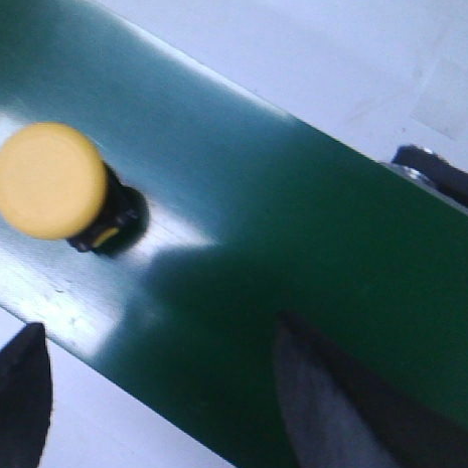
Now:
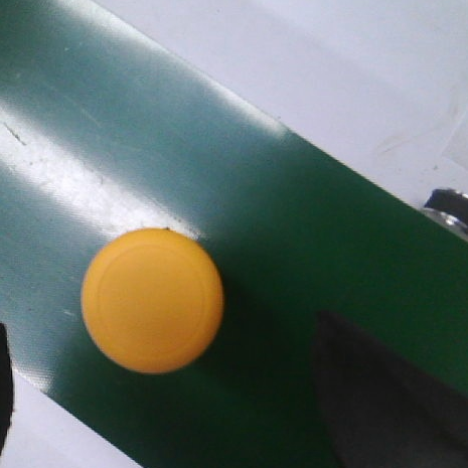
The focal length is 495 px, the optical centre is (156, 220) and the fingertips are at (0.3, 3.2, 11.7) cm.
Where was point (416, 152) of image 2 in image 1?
[385, 116]
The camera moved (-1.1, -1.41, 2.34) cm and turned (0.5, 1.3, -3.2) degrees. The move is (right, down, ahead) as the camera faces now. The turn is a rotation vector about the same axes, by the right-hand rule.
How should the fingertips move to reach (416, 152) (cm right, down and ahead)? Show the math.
In image 1: (385, 116)
Lens distortion: small
Without the rotation = (385, 116) rotated by (-0.5, -1.3, 3.2) degrees = (376, 134)
Parallax in x = 376 − 416 = -40 px
Pixels from centre = 376 − 156 = 220 px
Depth = (focal length × move right − pixels from centre × move ahead) / parallax = (495 × (-1.1) − 220 × 2.34) / (-40) = (-544.5 − 514.8) / (-40) = -1059.3 / (-40) = 26.5 cm
Right of the camera = (x − centre x) × depth / focal length = (416 − 156) × 26.5 / 495 = 13.9 cm
Down from the camera = (y − centre y) × depth / focal length = (152 − 220) × 26.5 / 495 = -3.6 cm
From the fingertips = (right, down, depth) − fingertips = (13.9, -3.6, 26.5) − (0.3, 3.2, 11.7) = (13.6, -6.8, 14.8) cm
If I closed now, would that point be between the fingertips? no
